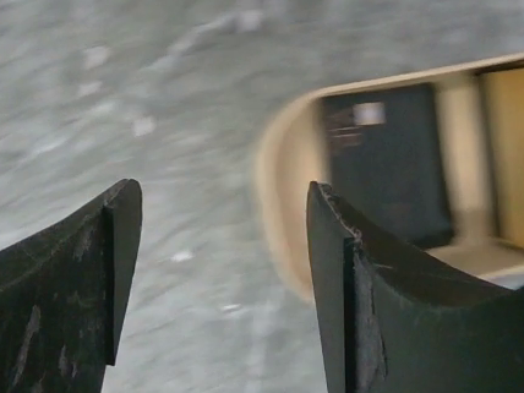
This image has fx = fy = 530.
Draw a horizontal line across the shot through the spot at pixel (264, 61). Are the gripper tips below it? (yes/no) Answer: yes
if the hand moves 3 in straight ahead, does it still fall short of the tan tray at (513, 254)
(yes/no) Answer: no
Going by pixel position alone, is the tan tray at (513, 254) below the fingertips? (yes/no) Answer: yes
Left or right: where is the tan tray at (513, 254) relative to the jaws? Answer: right
